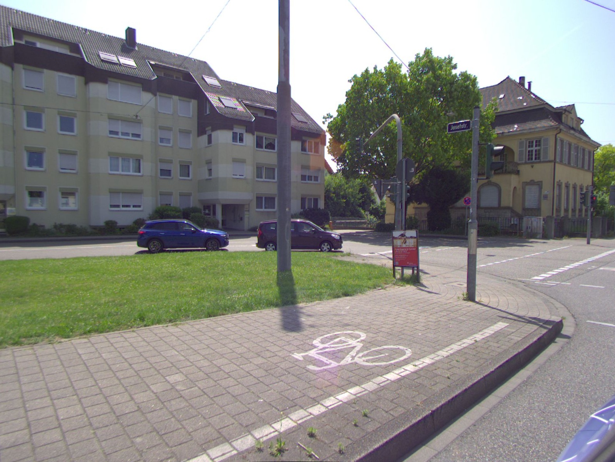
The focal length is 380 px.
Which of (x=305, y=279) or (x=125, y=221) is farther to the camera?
(x=125, y=221)

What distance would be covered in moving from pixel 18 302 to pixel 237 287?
12.6ft

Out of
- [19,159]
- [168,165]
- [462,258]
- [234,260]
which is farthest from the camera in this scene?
[168,165]

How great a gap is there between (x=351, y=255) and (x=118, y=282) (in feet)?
31.2

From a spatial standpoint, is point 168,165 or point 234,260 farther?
point 168,165

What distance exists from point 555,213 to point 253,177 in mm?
26281

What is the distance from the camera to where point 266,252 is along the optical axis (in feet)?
54.0

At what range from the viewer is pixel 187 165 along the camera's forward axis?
36.5 metres

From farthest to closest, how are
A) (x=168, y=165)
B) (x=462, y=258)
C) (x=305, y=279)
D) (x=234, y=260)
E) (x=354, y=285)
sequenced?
(x=168, y=165), (x=462, y=258), (x=234, y=260), (x=305, y=279), (x=354, y=285)

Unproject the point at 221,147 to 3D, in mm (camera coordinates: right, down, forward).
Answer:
(-7117, -6670, 31367)

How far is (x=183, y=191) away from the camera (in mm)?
33849

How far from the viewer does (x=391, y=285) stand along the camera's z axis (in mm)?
8187

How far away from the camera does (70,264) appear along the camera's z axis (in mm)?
12460

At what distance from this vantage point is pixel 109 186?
2873 cm

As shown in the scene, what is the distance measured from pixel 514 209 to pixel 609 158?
33.7 metres

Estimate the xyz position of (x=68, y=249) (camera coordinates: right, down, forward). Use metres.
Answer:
(-12.88, 0.94, 20.21)

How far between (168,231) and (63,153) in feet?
49.3

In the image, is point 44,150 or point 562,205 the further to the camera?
point 562,205

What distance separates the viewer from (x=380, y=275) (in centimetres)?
925

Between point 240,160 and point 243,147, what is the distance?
1116mm

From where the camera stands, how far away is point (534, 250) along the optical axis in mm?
18495

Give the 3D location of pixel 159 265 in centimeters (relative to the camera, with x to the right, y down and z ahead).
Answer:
(-475, 106, 1214)

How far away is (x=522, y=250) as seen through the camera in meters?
18.7
